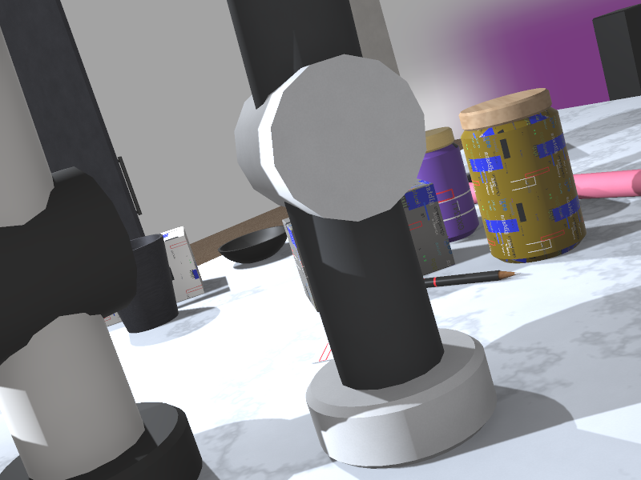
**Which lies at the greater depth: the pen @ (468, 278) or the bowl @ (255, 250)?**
Comparing the bowl @ (255, 250) and the pen @ (468, 278), the more distant object is the bowl.

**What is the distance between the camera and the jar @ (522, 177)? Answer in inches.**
The jar @ (522, 177) appears at a camera distance of 23.7 inches.

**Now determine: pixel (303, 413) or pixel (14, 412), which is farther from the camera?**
Ranking pixel (303, 413) and pixel (14, 412) by depth, the farther comes out as pixel (303, 413).

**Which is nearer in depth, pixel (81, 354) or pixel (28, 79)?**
Of pixel (81, 354) and pixel (28, 79), the lower depth value goes to pixel (81, 354).

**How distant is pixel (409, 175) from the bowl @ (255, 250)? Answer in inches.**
distance from the bowl @ (255, 250) to pixel (409, 175) is roughly 22.2 inches

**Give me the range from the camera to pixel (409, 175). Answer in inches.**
From the lens, pixel (409, 175) is about 14.3 inches away.

